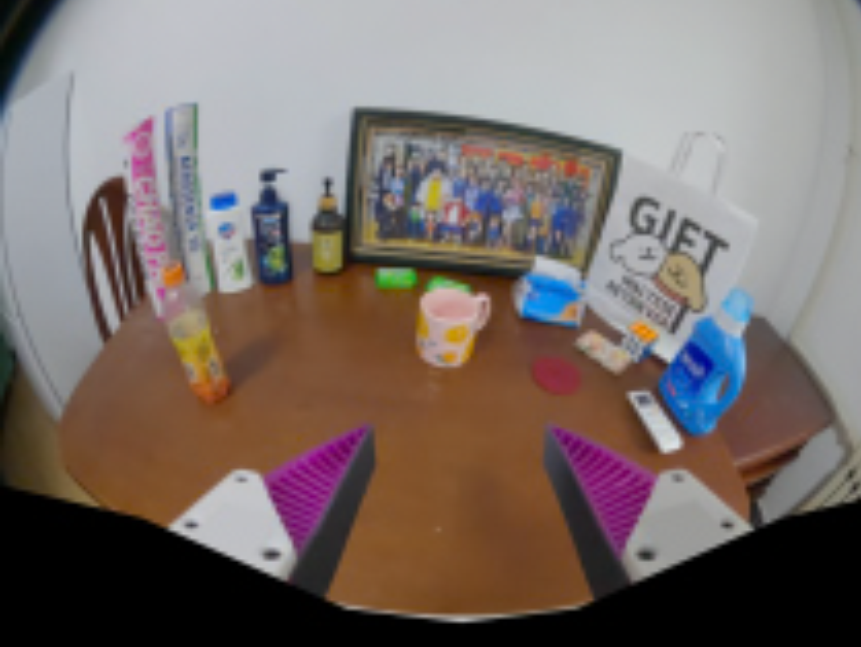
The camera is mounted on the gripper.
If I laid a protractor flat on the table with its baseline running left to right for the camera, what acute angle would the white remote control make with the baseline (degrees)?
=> 81
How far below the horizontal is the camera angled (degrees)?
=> 38
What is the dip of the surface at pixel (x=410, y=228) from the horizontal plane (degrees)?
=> 83
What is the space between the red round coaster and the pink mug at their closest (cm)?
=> 10.2
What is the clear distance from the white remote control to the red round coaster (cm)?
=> 8.8
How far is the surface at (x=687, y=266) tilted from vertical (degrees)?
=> 3
